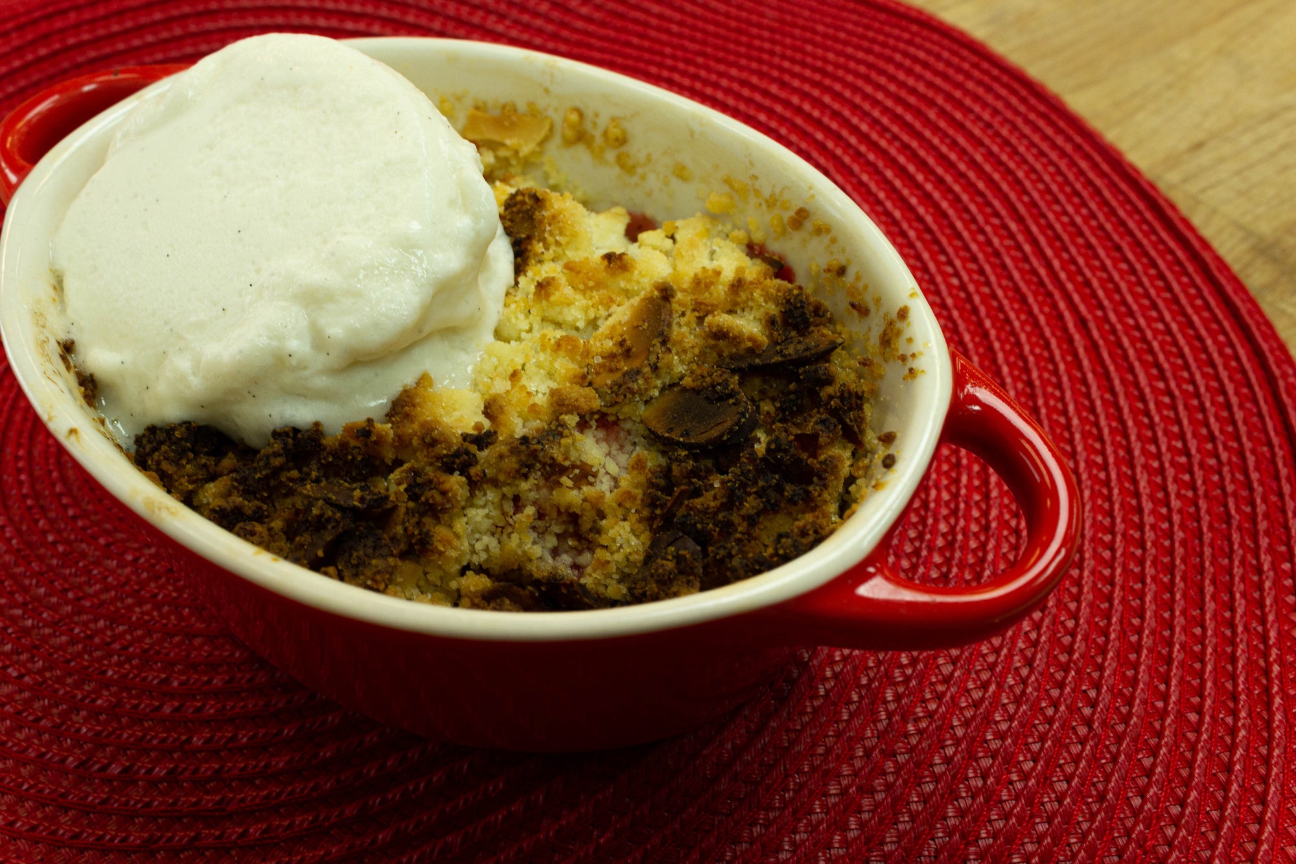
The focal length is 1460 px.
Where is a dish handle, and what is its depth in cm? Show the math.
Location: (961, 606)
Edge pixels: (858, 647), (1052, 443)
Apparent size = √((1052 − 858)² + (647 − 443)²) = 282 px
Physical size ≈ 3.8 cm
Distance = focal length × physical size / apparent size = 1460 × 3.8 / 282 = 19.7 cm
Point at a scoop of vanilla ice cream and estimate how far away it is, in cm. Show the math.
Location: (278, 244)
Edge pixels: (65, 306), (488, 190)
Apparent size = √((488 − 65)² + (306 − 190)²) = 439 px
Physical size ≈ 6.8 cm
Distance = focal length × physical size / apparent size = 1460 × 6.8 / 439 = 22.6 cm
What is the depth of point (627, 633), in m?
0.187
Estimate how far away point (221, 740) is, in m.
0.233
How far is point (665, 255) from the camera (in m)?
0.258
